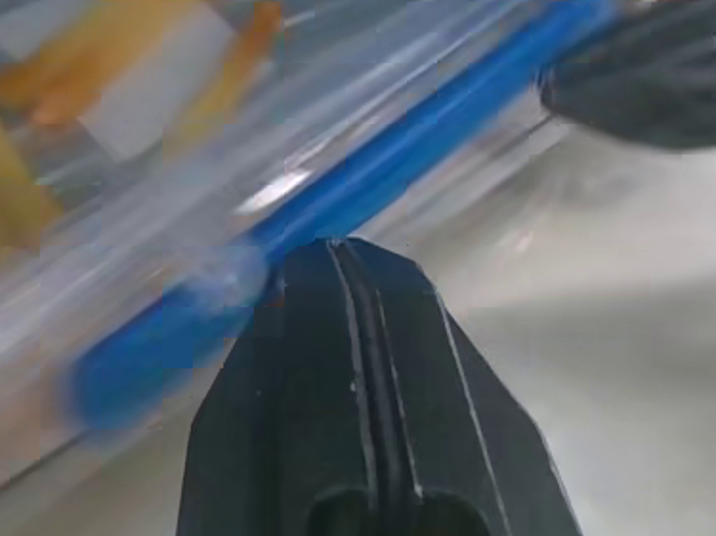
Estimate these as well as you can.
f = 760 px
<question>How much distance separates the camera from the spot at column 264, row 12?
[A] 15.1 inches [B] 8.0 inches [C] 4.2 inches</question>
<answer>B</answer>
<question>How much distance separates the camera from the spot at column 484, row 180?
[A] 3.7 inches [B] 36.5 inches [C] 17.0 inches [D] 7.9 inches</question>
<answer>D</answer>
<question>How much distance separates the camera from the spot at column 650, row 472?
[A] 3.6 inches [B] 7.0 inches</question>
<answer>B</answer>
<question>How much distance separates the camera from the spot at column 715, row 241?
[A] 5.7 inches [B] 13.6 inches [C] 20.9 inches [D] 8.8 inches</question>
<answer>D</answer>
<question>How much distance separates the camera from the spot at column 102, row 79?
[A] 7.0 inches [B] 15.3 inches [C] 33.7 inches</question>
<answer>A</answer>
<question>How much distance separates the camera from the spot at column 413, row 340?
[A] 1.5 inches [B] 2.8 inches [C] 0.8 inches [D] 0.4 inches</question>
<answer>B</answer>
